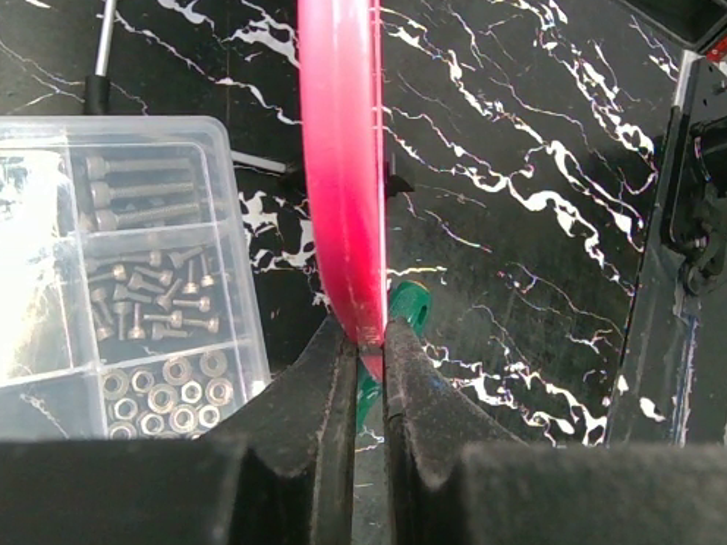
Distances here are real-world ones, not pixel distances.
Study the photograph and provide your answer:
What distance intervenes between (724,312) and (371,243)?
513mm

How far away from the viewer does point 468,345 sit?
38.1cm

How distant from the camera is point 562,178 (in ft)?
1.465

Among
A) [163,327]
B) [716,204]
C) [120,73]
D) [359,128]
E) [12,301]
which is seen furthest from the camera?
[716,204]

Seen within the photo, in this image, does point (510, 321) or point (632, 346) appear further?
point (632, 346)

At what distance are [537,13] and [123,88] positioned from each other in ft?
1.019

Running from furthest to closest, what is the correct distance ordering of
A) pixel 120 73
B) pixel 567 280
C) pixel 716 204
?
pixel 716 204, pixel 567 280, pixel 120 73

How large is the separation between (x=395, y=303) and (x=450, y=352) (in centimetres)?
5.2

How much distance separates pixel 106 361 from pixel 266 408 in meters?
0.179

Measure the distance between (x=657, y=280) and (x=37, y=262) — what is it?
42.2 centimetres

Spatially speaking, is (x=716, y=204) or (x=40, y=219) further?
(x=716, y=204)

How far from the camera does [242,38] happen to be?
1.125ft

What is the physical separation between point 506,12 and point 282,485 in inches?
18.33

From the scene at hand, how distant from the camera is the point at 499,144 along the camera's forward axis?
42.2cm

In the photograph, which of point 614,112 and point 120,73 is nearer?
point 120,73

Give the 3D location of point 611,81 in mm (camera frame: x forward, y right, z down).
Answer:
(494, 199, -153)

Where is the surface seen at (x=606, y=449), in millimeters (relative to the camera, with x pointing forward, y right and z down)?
(33, 13, 9)

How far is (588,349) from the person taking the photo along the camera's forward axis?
1.408ft

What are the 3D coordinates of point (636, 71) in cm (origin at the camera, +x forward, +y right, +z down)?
(51.3, 22.8, -16.8)

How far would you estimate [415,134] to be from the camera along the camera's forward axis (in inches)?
15.32

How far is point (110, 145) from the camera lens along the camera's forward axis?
0.254 meters

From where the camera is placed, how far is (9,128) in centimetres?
23.6

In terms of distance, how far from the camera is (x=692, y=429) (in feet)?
1.529
